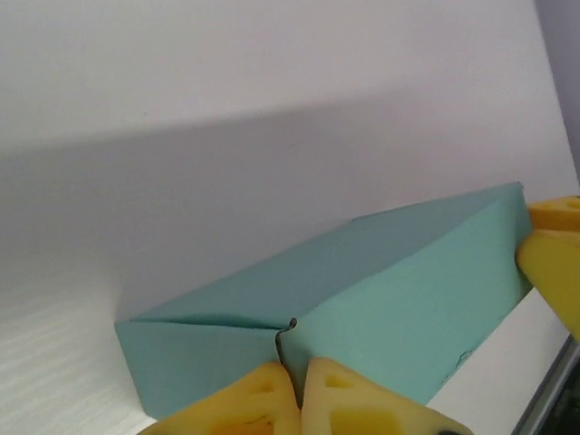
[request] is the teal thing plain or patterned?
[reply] plain
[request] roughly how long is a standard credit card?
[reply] a standard credit card is about 8.6 cm long.
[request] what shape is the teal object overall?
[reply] long and box-like
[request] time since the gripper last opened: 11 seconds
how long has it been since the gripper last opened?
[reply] 11 seconds
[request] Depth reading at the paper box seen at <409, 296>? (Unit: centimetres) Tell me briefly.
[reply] Looks like 12.0 centimetres.
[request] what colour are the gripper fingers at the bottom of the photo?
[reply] yellow
